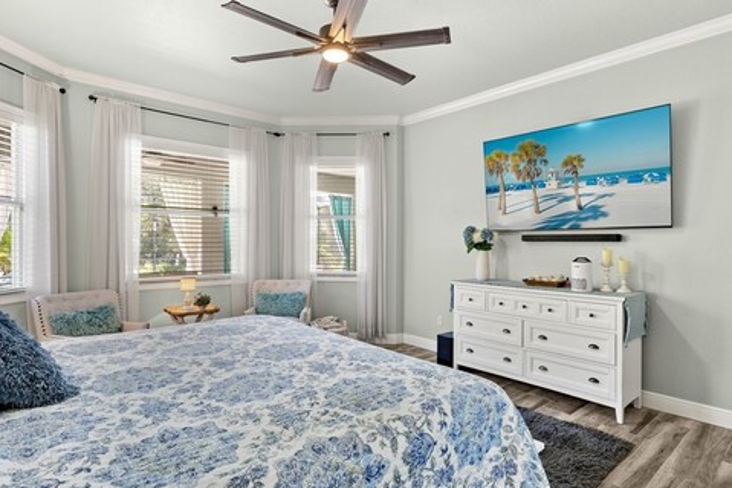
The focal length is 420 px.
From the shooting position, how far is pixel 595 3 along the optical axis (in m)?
2.65

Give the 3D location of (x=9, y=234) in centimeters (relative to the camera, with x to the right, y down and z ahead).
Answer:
(-286, -7, 342)

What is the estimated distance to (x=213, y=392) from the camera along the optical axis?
5.01ft

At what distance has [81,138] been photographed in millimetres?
3881

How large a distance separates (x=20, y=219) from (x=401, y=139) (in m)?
3.83

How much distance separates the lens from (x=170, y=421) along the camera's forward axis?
1.29 m

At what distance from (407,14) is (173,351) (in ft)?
8.21

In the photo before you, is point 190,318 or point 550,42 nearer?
point 550,42

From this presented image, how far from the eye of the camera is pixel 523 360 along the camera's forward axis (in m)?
3.45

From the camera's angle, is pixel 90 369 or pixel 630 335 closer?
pixel 90 369

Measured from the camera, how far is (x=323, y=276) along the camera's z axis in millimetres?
5178

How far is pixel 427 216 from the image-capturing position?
4918 millimetres

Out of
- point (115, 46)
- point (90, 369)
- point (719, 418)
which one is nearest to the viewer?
point (90, 369)

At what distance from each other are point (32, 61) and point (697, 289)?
18.1ft

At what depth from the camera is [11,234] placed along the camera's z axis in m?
3.43

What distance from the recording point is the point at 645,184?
311cm

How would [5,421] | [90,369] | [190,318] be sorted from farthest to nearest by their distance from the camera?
[190,318] → [90,369] → [5,421]

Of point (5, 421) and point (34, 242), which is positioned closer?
point (5, 421)

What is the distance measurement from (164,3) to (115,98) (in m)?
1.75

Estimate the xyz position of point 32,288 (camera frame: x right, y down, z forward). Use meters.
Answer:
(-2.75, 0.37, 3.50)

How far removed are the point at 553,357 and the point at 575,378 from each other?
21 cm

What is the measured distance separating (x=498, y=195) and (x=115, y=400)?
3566 millimetres

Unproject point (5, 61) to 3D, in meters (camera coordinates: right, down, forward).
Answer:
(-2.80, -1.41, 3.33)
